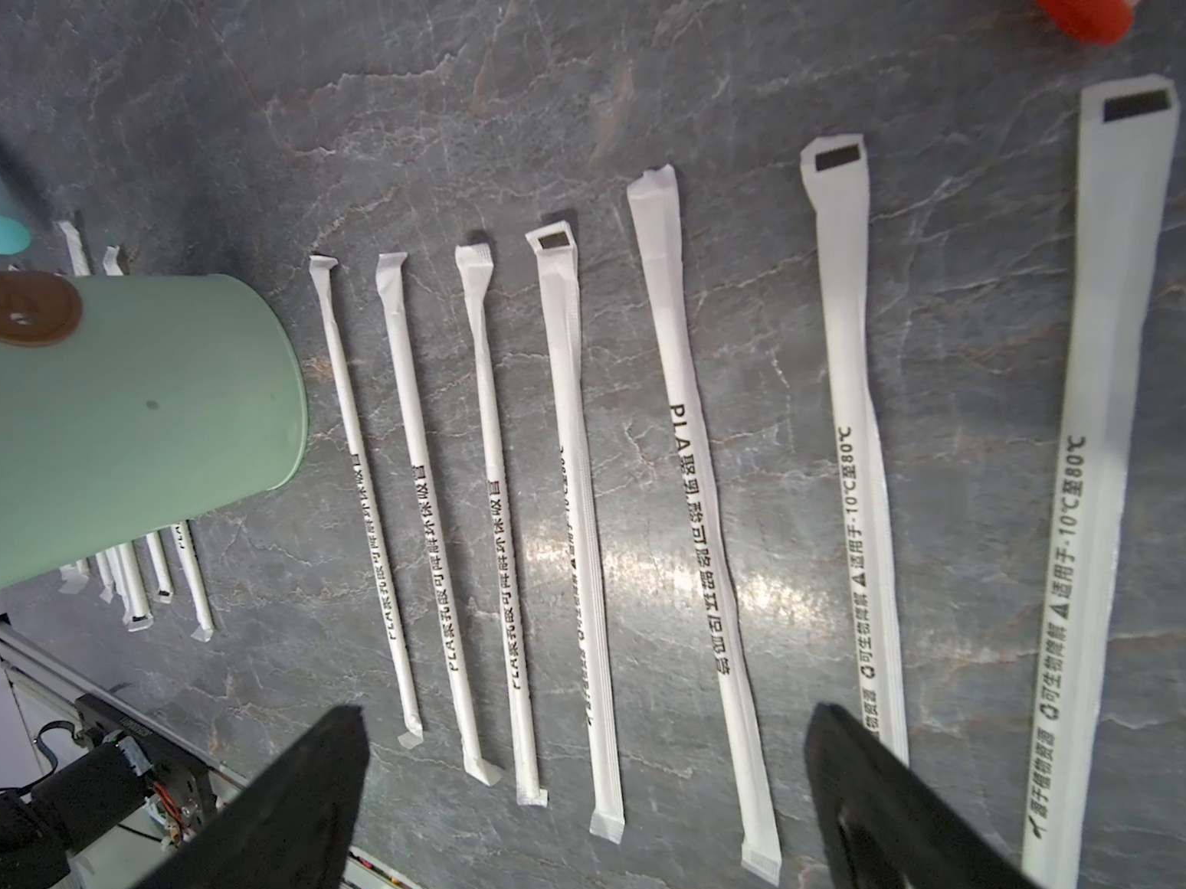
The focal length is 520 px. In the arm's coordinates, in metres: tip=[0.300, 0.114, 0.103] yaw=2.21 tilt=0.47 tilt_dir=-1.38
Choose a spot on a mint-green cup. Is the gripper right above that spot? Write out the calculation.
Mint-green cup: at (18, 457)
Spot straight below the gripper: (692, 546)
Offset right in the picture ~ -0.196 m
Offset up in the picture ~ 0.027 m
Picture right, in the arm's axes = (cos(yaw), sin(yaw)) = (cos(2.21), sin(2.21)) = (-0.597, 0.803)
Picture up, in the arm's axes = (-sin(yaw), cos(yaw)) = (-0.803, -0.597)
Move = offset right * picture right + offset up * picture up = -0.196 * (-0.597, 0.803) + 0.027 * (-0.803, -0.597) = (0.095, -0.174) m
New position = tip + move = (0.300, 0.114) + (0.095, -0.174) = (0.395, -0.060) m
Distance to move = sqrt(0.095**2 + (-0.174)**2) = 0.198 m
Lined up (within 0.02 m)? 0.198 >= 0.02, so no
